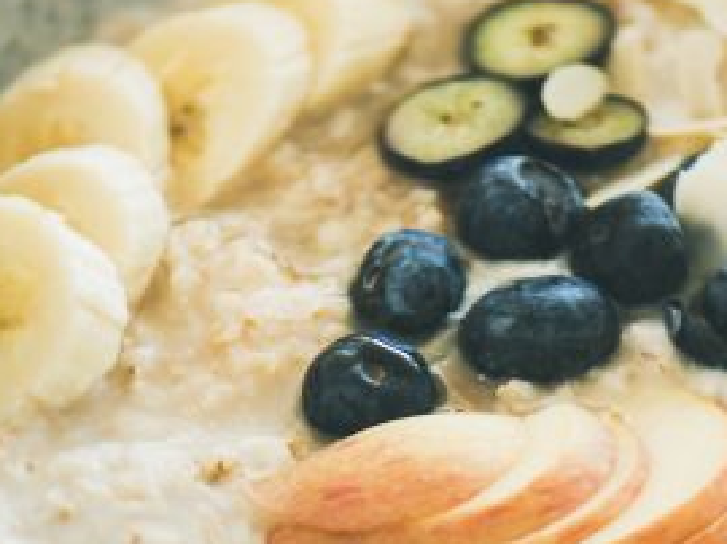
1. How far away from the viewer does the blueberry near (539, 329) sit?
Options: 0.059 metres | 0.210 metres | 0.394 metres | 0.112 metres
0.394 metres
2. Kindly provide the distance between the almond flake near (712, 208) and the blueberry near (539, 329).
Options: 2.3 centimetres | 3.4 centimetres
3.4 centimetres
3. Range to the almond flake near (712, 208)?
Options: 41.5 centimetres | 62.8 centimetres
41.5 centimetres
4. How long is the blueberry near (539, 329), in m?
0.020 metres
